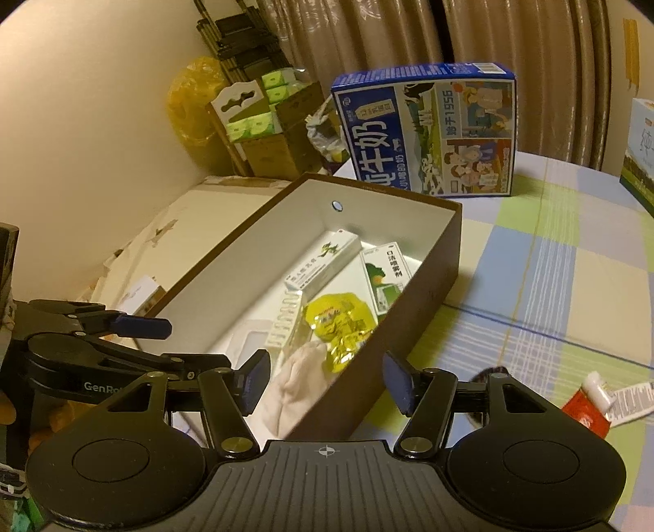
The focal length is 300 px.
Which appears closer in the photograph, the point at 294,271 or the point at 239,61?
the point at 294,271

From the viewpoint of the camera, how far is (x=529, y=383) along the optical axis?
258 millimetres

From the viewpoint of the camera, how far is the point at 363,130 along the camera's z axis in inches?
16.54

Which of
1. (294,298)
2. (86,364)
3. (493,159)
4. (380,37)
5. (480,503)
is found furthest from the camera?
(380,37)

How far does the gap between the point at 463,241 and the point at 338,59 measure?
153.8 centimetres

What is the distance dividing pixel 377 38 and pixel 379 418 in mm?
1639

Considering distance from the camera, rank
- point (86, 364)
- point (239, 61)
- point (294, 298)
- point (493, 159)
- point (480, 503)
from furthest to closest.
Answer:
1. point (239, 61)
2. point (493, 159)
3. point (294, 298)
4. point (86, 364)
5. point (480, 503)

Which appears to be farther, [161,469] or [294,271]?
[294,271]

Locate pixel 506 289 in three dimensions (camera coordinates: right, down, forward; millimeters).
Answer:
(228, 9, 340)

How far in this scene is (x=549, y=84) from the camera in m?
0.86

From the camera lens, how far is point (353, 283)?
0.42 metres

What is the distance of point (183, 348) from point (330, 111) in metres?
1.08

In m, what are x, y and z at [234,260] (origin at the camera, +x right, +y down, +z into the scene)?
(-0.120, -0.029, 0.389)

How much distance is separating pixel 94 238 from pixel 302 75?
1308 millimetres

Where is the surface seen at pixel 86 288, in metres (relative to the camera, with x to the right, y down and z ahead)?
(-1.267, 0.031, 1.254)

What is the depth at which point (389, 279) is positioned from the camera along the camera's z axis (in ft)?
1.20

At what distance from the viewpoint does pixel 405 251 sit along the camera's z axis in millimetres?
413

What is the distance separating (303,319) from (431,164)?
311 millimetres

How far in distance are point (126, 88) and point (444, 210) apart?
1597 mm

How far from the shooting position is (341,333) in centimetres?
34.9

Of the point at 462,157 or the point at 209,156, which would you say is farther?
the point at 209,156

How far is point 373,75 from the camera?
14.76 inches

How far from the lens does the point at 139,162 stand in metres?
1.27
